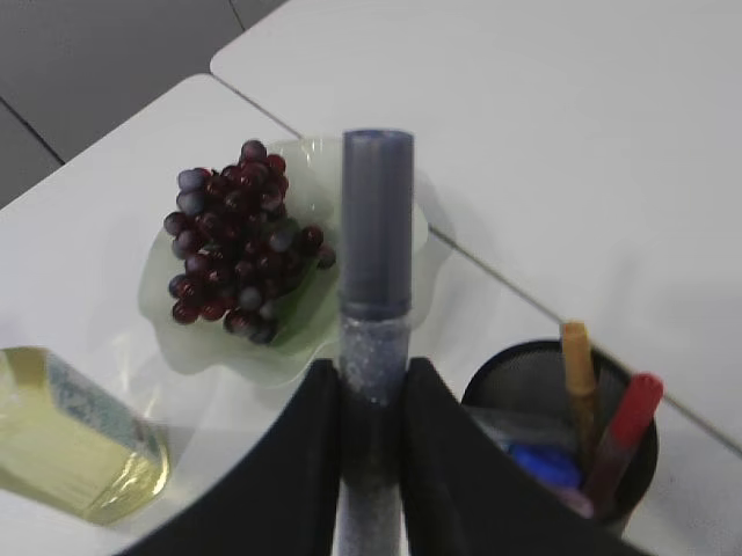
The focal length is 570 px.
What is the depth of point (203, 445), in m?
0.40
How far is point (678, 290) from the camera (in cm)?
37.9
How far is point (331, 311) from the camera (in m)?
0.44
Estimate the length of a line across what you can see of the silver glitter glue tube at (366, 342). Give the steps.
Physical size: about 1.2 cm
Edges: (342, 342), (408, 343)
Size in the image = sqrt((408 - 342)^2 + (343 - 342)^2) = 66 px
